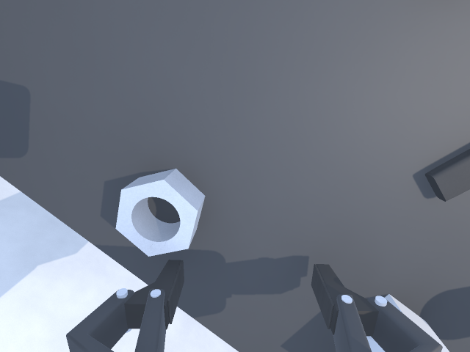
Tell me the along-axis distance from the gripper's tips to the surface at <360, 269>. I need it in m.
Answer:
That'd be 0.009 m.
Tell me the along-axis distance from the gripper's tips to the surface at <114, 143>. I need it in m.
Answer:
That'd be 0.016 m.
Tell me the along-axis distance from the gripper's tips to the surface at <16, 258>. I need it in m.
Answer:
That'd be 0.115 m.
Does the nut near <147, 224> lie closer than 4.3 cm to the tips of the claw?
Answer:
no
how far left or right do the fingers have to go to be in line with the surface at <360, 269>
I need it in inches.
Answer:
That's 2.7 in to the right.
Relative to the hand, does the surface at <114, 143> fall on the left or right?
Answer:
Left for the surface at <114, 143>.
